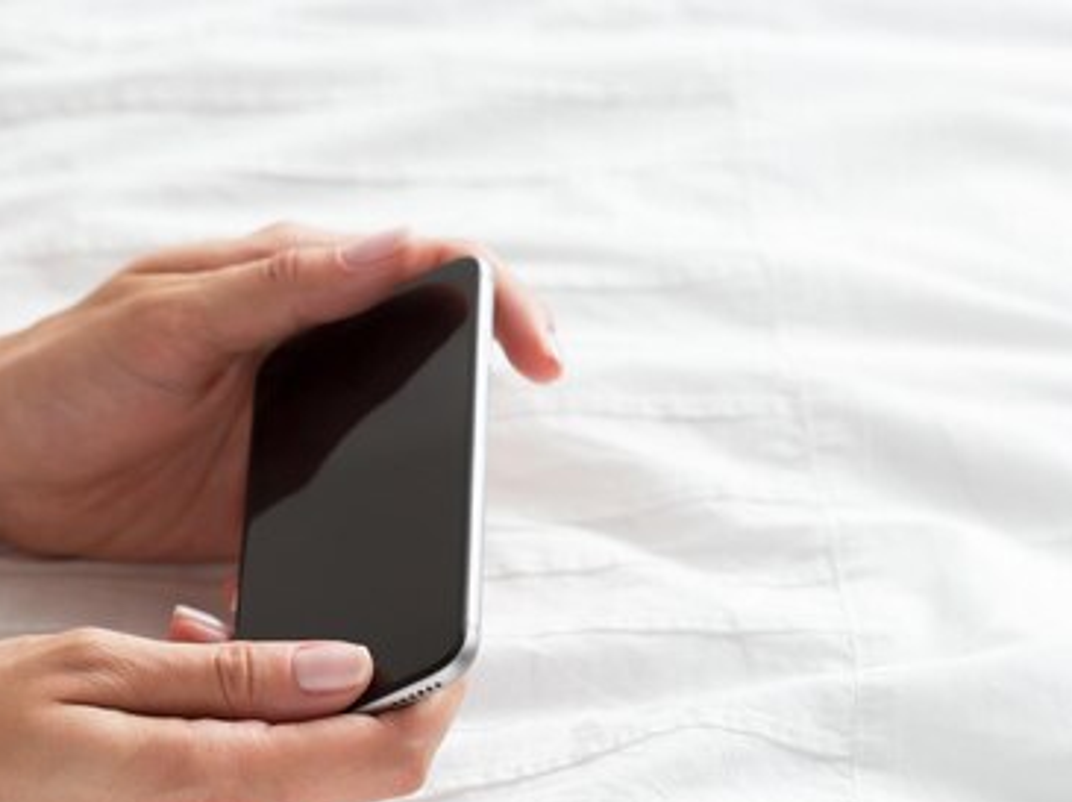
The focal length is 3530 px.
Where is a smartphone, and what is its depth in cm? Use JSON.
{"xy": [377, 483], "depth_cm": 100.7}
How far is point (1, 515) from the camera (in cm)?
109.8
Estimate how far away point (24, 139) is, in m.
1.194
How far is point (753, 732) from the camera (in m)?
0.978
